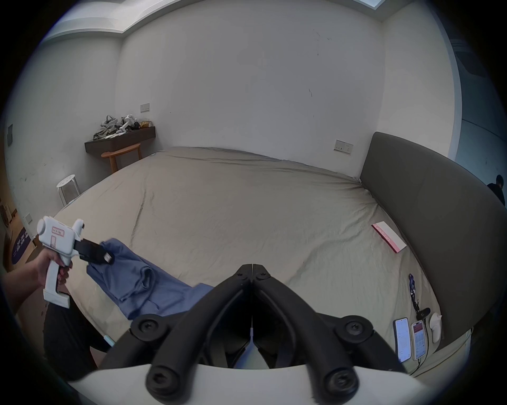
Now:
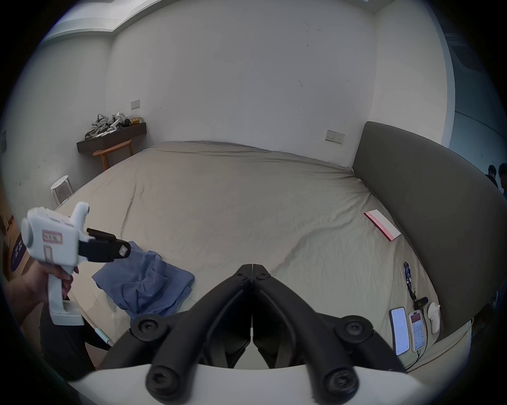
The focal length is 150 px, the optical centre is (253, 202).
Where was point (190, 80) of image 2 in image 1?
[201, 86]
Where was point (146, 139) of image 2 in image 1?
[155, 143]
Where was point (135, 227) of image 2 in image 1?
[146, 234]
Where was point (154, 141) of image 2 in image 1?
[163, 145]
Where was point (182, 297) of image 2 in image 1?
hidden
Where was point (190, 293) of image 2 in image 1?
hidden
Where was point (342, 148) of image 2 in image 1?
[350, 158]
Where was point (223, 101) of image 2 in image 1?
[234, 108]
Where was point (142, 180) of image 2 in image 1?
[152, 185]
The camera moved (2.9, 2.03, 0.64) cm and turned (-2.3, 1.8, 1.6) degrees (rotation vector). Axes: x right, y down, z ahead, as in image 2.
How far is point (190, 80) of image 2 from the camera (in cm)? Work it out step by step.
In image 1: (201, 86)
Lens distortion: too large to triangulate
Depth ≈ 101.1 cm
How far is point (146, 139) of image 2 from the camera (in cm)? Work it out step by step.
In image 1: (155, 143)
Lens distortion: too large to triangulate
Depth ≈ 141.2 cm
